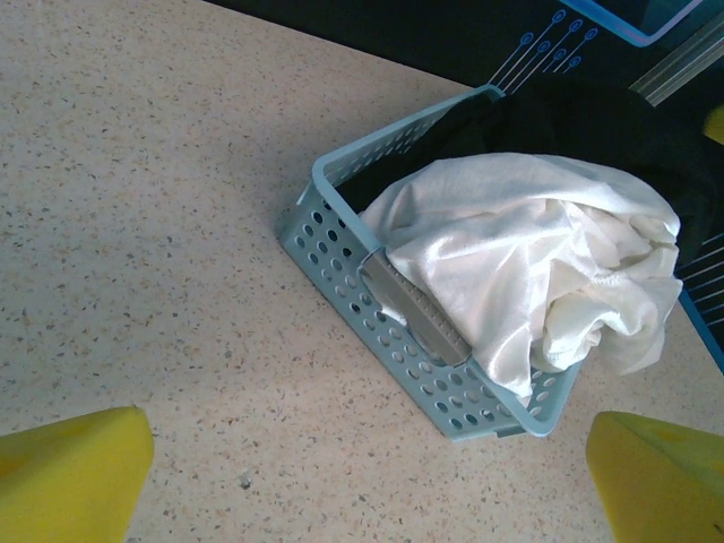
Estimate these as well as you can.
1. How far is the surface at <554, 261> located from the surface at <145, 49>? Give it in cm. A rough figure will do. Spell it out.
thirty-five centimetres
2. When you look at this photo, can you tell me which of the two, the surface at <247, 403> or the surface at <145, 49>, is positioned farther away from the camera that took it?
the surface at <145, 49>
3. From the camera, how far is the surface at <405, 506>? Give it in cm. A rough figure will do. Spell it out.
twenty-seven centimetres
4. Find the depth of the surface at <497, 430>. Give it in cm. A rough figure will do. Spell it out.
twenty-seven centimetres
5. How far is the surface at <670, 201> from me, looking through this camera? Give it in cm. A rough figure will do. Spell it out.
thirty-five centimetres
